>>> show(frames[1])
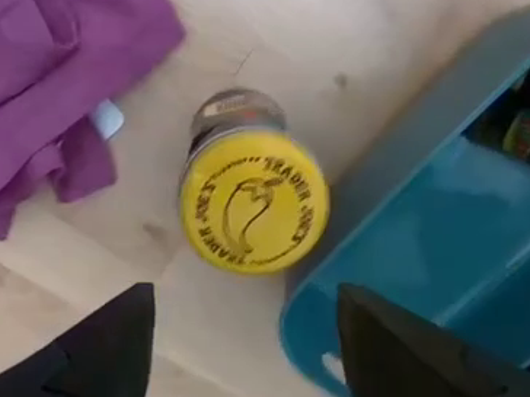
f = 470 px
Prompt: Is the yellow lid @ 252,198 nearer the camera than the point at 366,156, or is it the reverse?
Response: yellow lid @ 252,198

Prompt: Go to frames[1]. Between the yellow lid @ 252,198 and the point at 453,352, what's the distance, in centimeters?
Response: 8.7

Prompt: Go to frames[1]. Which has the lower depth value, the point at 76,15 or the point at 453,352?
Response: point at 453,352

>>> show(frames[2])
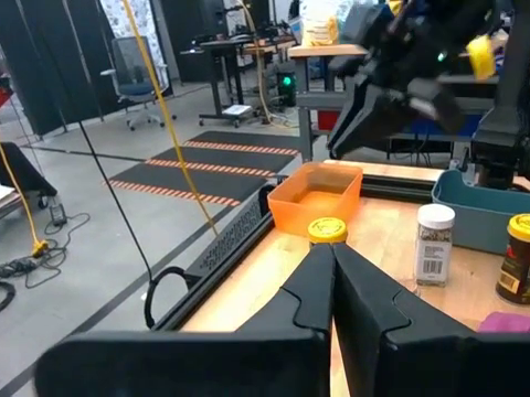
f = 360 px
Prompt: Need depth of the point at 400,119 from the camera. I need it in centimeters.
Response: 34.5

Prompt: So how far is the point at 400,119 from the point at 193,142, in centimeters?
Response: 389.8

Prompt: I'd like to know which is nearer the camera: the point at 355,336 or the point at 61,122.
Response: point at 355,336

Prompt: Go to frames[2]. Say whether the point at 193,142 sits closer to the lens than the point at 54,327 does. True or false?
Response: false

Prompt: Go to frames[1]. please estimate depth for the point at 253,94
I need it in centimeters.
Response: 23.4

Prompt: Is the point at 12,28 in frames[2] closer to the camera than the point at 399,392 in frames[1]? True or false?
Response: false

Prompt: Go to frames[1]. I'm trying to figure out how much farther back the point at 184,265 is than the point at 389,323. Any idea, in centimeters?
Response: 19.5

